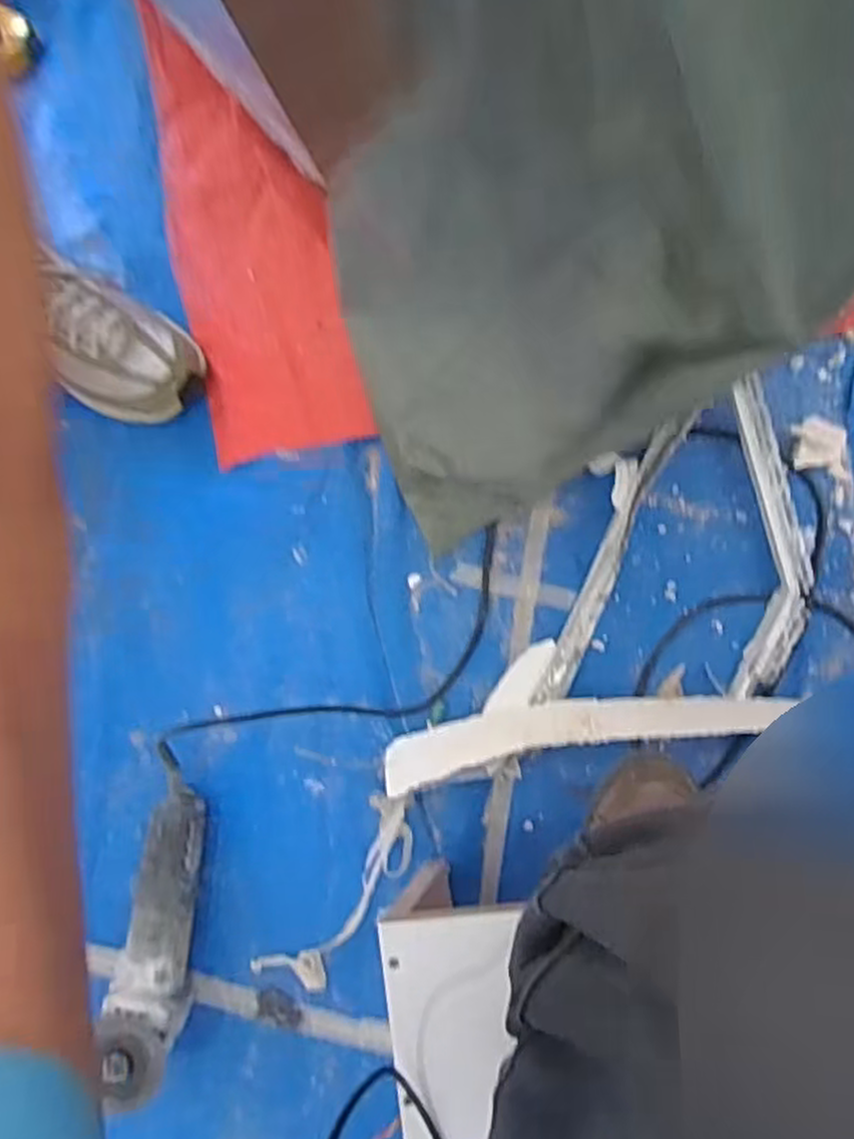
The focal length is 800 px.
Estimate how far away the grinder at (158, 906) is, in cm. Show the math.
Opposite edges: (186, 782), (111, 1114)
Physical size: about 32.9 cm
Apparent size = sqrt((186 - 111)^2 + (1114 - 782)^2) = 340 px
Distance from the camera = focal length * physical size / apparent size = 800 * 32.9 / 340 = 77.4 cm
